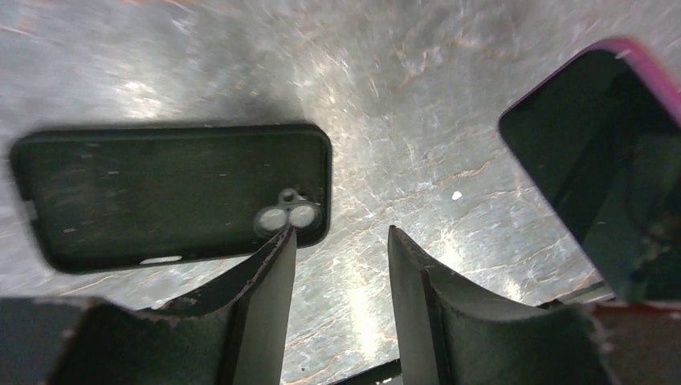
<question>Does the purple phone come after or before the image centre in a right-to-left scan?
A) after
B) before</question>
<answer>B</answer>
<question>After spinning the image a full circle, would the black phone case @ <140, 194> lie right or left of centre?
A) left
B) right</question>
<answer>A</answer>
